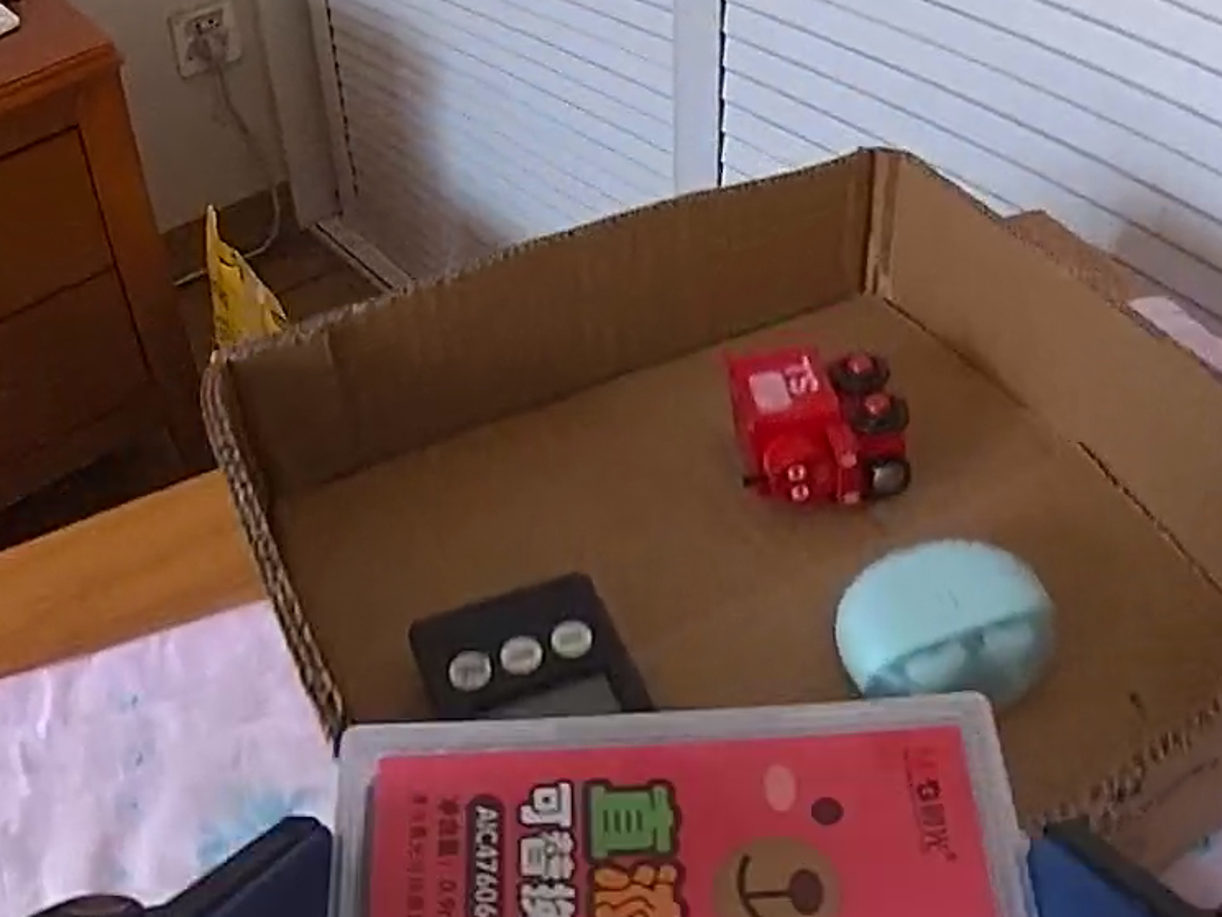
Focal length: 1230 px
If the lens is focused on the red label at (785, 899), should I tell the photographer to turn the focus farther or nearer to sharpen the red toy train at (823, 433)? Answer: farther
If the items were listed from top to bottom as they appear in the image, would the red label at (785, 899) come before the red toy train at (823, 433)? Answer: no
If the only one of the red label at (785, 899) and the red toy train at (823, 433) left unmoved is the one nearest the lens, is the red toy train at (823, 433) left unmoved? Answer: no
